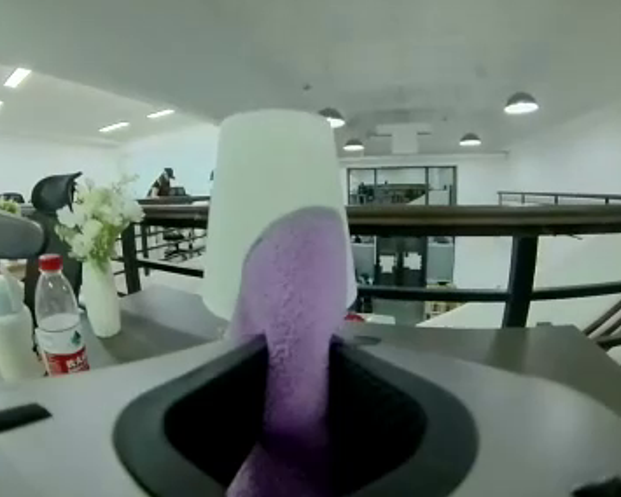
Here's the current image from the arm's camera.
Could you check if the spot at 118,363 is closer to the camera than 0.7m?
yes
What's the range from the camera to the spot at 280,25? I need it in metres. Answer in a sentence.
I'd estimate 2.71m.
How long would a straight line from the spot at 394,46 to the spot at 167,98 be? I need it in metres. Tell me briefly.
~3.39m
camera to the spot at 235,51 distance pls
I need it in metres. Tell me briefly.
3.06m from the camera.
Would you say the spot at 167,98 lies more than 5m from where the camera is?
no
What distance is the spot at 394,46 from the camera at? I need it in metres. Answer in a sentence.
It's roughly 3.23m from the lens.
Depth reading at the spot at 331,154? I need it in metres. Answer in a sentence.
I'd say 0.23m.
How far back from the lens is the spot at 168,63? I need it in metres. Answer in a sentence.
I'd say 2.33m.
